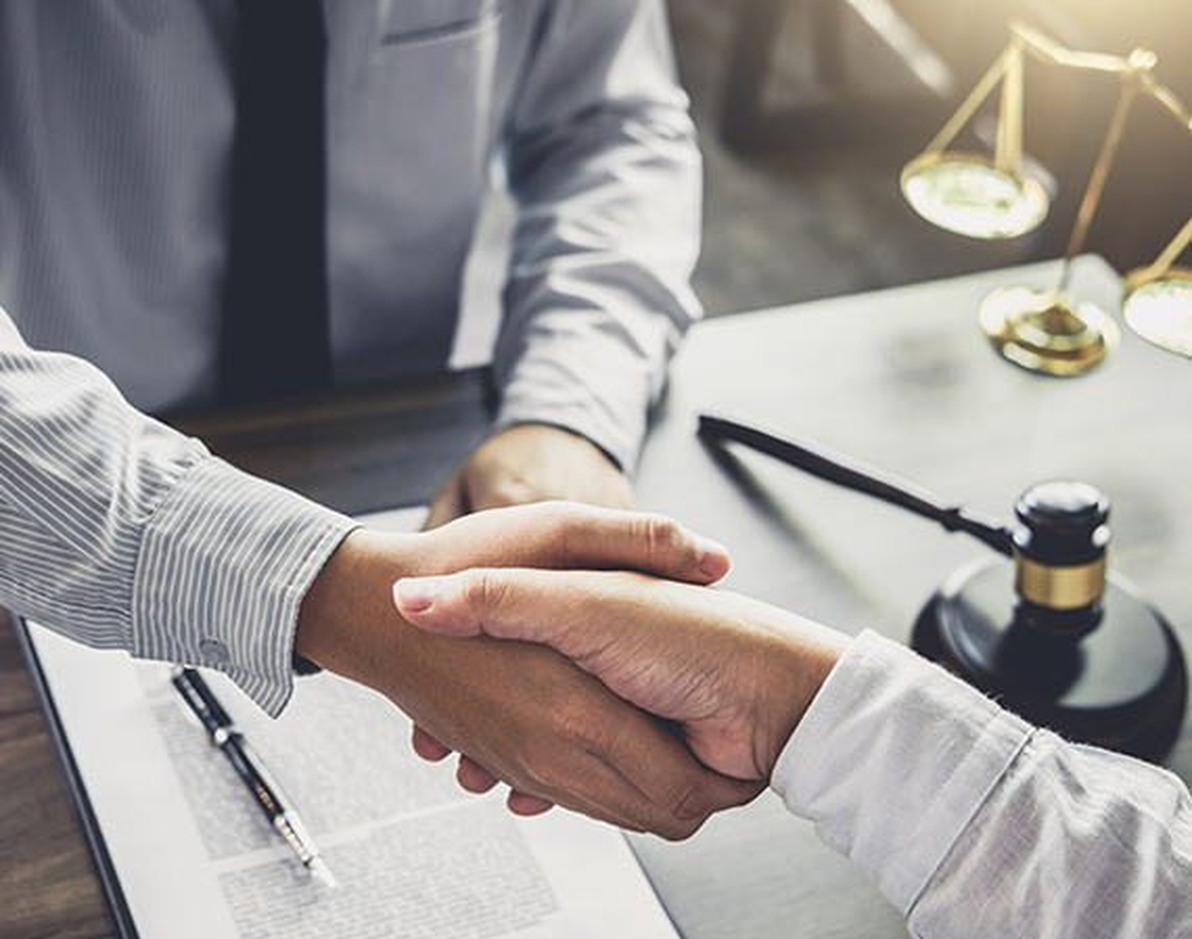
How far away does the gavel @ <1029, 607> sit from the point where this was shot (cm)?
About 79.2cm
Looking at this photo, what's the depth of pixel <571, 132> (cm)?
About 104.9cm
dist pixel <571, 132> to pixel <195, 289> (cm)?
About 22.2cm
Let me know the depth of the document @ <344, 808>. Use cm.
About 72.1cm
